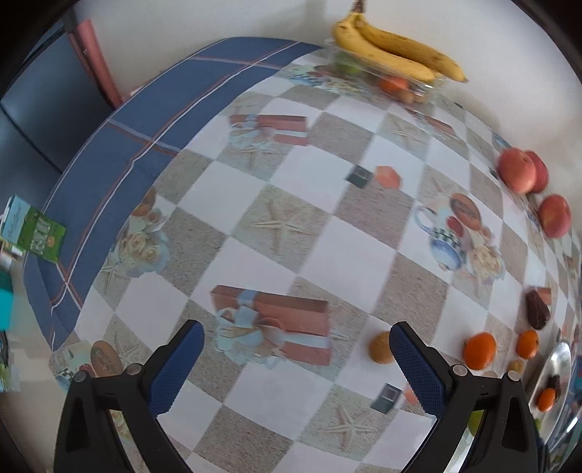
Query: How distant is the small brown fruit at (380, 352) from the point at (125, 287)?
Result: It comes to 22.3 cm.
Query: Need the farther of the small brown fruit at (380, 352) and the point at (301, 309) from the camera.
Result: The point at (301, 309) lies farther out.
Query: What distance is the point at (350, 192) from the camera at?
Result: 19.4 cm from the camera.
